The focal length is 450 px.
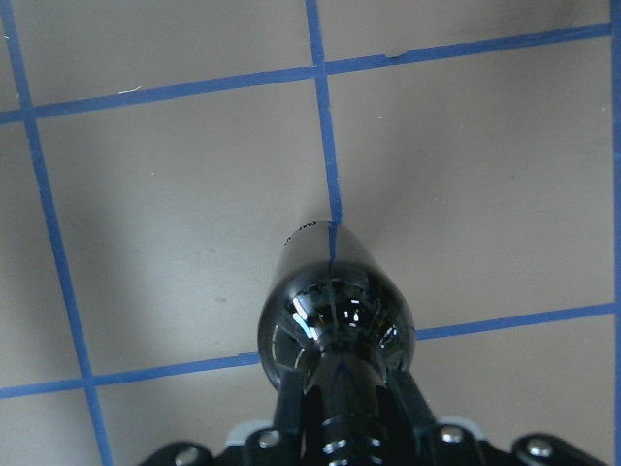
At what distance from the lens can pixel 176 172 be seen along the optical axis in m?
0.38

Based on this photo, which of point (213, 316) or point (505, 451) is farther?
point (213, 316)

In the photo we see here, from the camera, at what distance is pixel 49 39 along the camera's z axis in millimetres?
355

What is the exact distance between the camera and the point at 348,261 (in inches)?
8.64

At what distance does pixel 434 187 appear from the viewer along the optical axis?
0.38m

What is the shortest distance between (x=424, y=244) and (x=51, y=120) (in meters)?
0.33

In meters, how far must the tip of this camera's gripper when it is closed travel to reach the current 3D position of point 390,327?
0.04

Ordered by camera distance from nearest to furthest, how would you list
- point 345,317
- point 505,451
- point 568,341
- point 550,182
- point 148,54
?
1. point 505,451
2. point 345,317
3. point 148,54
4. point 550,182
5. point 568,341

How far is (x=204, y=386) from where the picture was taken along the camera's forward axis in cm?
40.8

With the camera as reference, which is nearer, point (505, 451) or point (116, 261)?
point (505, 451)

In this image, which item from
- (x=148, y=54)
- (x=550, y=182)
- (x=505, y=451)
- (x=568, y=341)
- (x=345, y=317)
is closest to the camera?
(x=505, y=451)

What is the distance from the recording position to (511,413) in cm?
41.8

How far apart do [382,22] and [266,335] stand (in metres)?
0.27

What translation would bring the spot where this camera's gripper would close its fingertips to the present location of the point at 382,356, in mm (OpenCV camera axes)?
(16, -8, 24)

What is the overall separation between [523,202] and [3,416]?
1.658 feet

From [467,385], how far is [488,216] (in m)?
0.16

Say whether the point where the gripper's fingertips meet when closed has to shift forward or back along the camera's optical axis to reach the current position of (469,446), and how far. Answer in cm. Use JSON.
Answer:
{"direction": "back", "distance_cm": 5.3}

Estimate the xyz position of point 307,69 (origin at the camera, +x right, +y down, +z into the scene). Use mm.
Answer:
(-8, -130, 363)

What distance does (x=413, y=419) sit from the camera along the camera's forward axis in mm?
119

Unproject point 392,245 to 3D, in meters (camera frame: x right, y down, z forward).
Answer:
(0.066, 0.013, 0.389)

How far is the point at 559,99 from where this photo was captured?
37.1cm

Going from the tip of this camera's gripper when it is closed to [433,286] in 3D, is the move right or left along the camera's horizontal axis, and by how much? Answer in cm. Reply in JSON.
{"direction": "right", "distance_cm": 9.2}

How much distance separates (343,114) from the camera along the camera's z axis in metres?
0.37

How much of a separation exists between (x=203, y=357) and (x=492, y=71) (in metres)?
0.35

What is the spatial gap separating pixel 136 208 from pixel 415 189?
0.778 ft

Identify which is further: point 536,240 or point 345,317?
point 536,240

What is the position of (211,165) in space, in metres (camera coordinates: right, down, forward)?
(-0.088, -0.054, 0.374)
